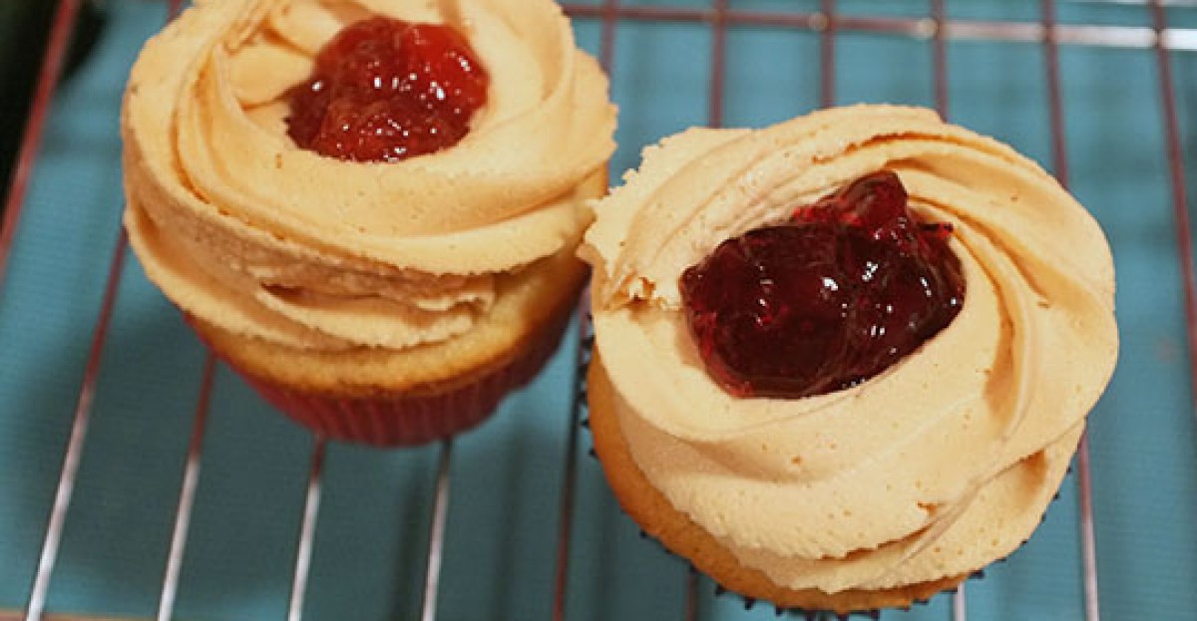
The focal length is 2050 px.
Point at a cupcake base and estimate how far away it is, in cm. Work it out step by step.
Position in the image: (417, 371)
Endpoints: (265, 400), (564, 328)
Size in the image = √((564 − 265)² + (400 − 328)²) = 308 px
Actual size ≈ 4.5 cm
Distance = focal length × actual size ÷ size in the image = 2050 × 4.5 ÷ 308 = 30.0 cm
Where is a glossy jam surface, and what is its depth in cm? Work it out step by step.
Position in the image: (822, 293)
Endpoints: (698, 344), (947, 245)
Size in the image = √((947 − 698)² + (344 − 245)²) = 268 px
Actual size ≈ 3.4 cm
Distance = focal length × actual size ÷ size in the image = 2050 × 3.4 ÷ 268 = 26.0 cm
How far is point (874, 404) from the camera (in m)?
0.26
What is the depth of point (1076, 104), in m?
0.39
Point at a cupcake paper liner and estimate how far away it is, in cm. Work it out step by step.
Position in the image: (409, 406)
Endpoints: (283, 413), (553, 352)
Size in the image = √((553 − 283)² + (413 − 352)²) = 277 px
Actual size ≈ 4.3 cm
Distance = focal length × actual size ÷ size in the image = 2050 × 4.3 ÷ 277 = 31.8 cm
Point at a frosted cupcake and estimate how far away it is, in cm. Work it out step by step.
Position in the image: (844, 353)
Endpoints: (589, 389), (1113, 317)
Size in the image = √((1113 − 589)² + (389 − 317)²) = 529 px
Actual size ≈ 6.8 cm
Distance = focal length × actual size ÷ size in the image = 2050 × 6.8 ÷ 529 = 26.4 cm
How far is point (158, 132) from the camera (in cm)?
28.4
